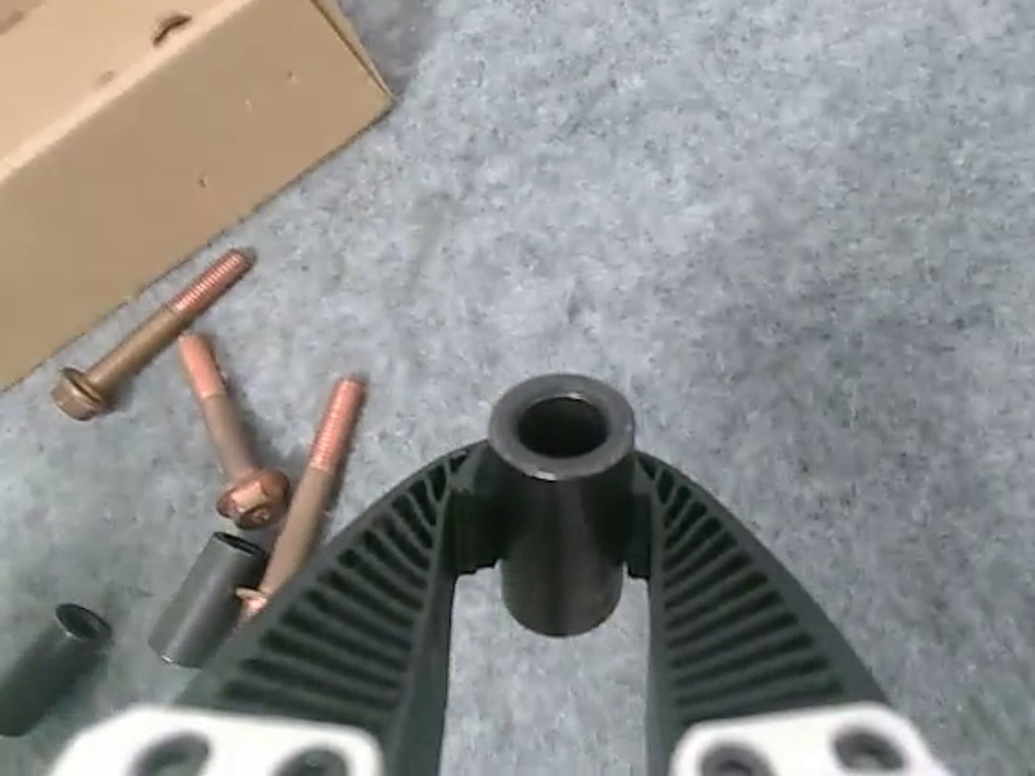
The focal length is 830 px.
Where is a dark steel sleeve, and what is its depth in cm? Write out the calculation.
Position in the image: (71, 645)
Edge pixels: (22, 653), (67, 689)
Apparent span = √((67 - 22)² + (689 - 653)²) = 58 px
Real span ≈ 1.6 cm
Distance from the camera = focal length × real span / apparent span = 830 × 1.6 / 58 = 22.9 cm
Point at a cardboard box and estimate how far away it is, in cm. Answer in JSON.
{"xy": [187, 72], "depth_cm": 24.9}
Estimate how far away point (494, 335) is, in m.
0.26
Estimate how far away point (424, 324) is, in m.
0.27
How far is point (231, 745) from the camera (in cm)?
7.0
